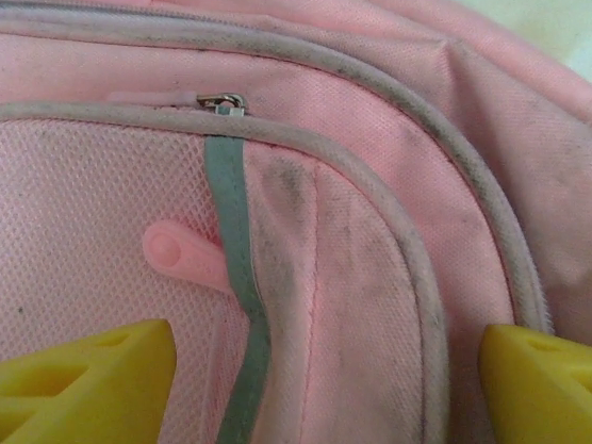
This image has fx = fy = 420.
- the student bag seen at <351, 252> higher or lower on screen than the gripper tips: higher
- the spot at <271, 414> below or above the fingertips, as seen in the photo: below
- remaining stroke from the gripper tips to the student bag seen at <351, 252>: 0.3 inches
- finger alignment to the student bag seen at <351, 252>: 0.2 inches to the right, then 0.8 inches up
